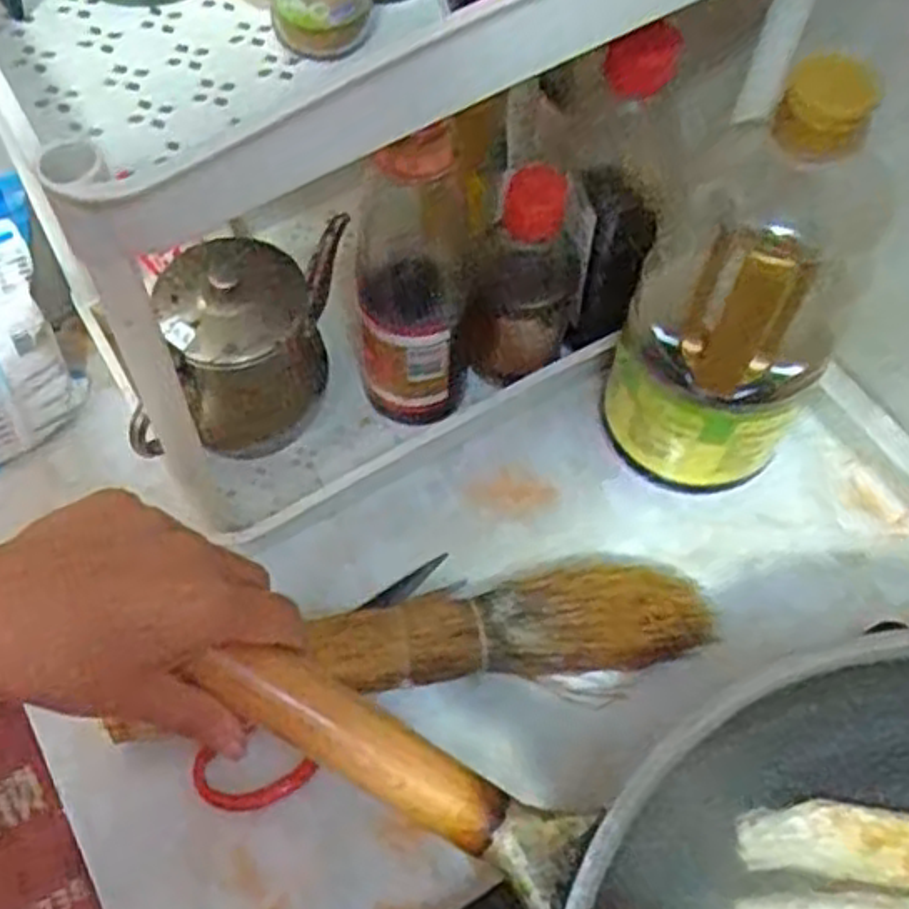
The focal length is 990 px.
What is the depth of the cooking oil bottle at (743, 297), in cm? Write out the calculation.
Edges: (863, 62), (655, 481)
Real span: about 22.7 cm
Span in the image = sqrt((863 - 655)^2 + (481 - 62)^2) = 468 px
Distance = focal length * real span / span in the image = 990 * 22.7 / 468 = 48.0 cm
